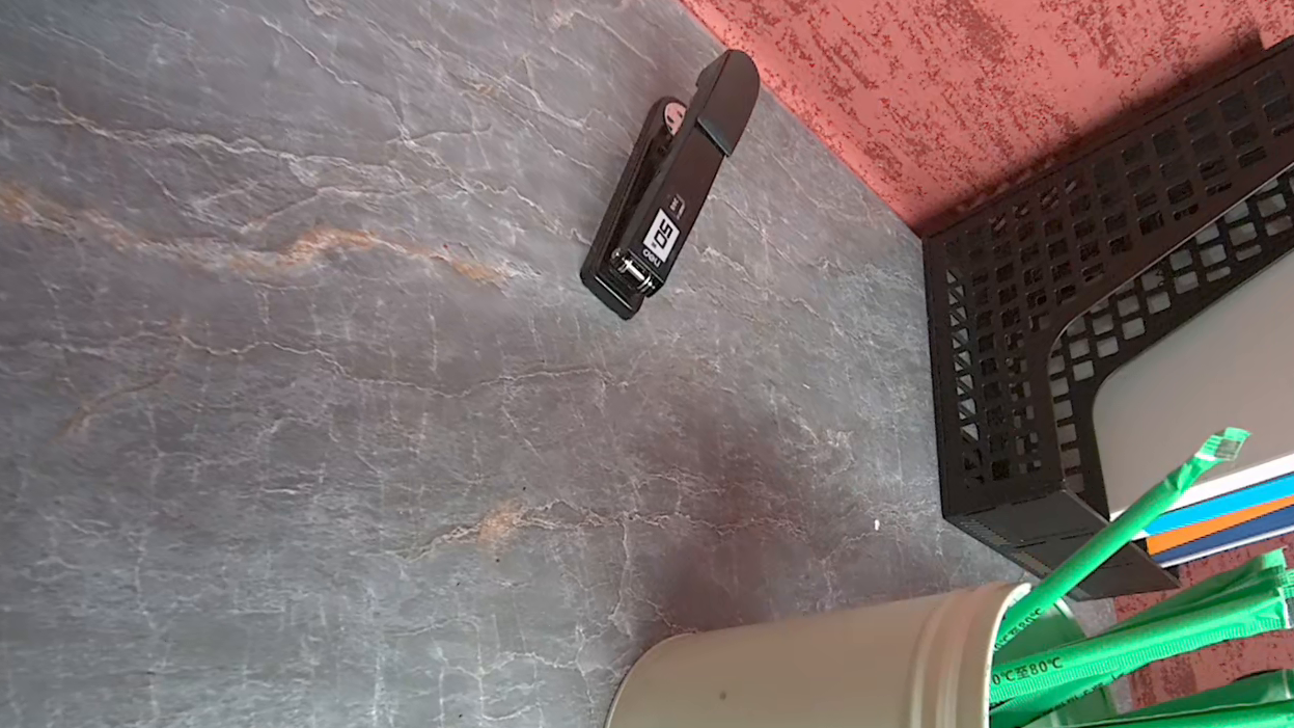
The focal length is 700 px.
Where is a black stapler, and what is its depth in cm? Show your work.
Position in the image: (686, 139)
Edge pixels: (603, 301), (734, 49)
Size in the image = √((734 - 603)² + (301 - 49)²) = 284 px
Physical size ≈ 14.6 cm
Depth = focal length · physical size / size in the image = 700 · 14.6 / 284 = 36.0 cm
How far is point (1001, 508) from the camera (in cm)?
50.4
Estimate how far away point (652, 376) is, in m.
0.35
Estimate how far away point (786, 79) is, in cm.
54.2
